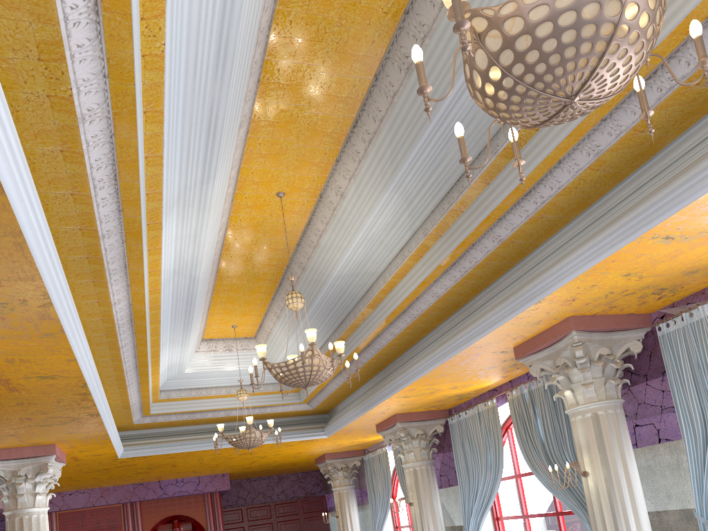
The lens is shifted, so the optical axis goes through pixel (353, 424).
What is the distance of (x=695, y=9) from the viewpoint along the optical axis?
10.2 ft

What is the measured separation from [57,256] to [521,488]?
8.02 metres

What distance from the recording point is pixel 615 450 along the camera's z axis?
6.24 metres

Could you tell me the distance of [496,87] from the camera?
6.89 feet

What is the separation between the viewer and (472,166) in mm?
4870

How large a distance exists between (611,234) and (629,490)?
9.47ft

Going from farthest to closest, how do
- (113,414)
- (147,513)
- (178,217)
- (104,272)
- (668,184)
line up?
(147,513), (113,414), (178,217), (104,272), (668,184)

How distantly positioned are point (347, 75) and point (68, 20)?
2599mm

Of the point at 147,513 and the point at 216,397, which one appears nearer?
the point at 216,397

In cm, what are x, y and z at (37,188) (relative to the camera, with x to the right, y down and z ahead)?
(-194, -145, 363)

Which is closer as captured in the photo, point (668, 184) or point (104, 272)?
point (668, 184)

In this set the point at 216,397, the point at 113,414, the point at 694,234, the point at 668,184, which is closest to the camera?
the point at 668,184

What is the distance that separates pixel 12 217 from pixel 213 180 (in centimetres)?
228

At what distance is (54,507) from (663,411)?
1369cm

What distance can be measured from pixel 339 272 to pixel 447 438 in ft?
15.9

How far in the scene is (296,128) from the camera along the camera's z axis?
5.18 metres

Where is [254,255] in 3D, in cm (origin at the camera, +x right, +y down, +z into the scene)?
(-124, -212, 742)

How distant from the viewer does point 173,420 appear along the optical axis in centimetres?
1098

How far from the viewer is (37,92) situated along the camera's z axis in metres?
2.89

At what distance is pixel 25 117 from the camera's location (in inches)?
120

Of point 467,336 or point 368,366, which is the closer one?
point 467,336

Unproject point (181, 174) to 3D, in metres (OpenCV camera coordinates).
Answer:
(-1.38, -2.00, 4.73)

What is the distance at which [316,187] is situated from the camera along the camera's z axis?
613 cm
